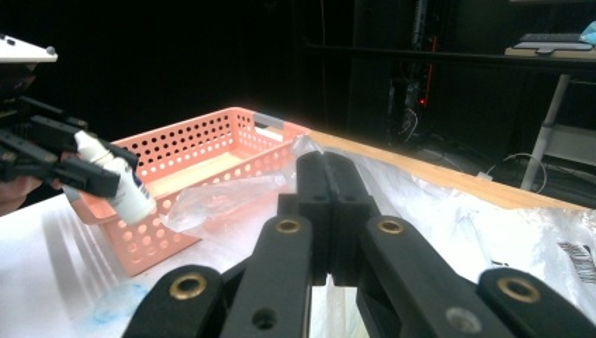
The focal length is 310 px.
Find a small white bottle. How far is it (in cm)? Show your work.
Location: (132, 202)
Opposite edges: (80, 131), (143, 218)
Size in the image = √((143 − 80)² + (218 − 131)²) = 107 px
Physical size ≈ 8.5 cm
Depth = focal length × physical size ÷ size in the image = 310 × 8.5 ÷ 107 = 24.6 cm
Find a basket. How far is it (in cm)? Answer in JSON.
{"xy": [215, 148], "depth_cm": 56.8}
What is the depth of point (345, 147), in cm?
61.9
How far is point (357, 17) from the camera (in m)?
1.327
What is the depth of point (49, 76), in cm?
87.6
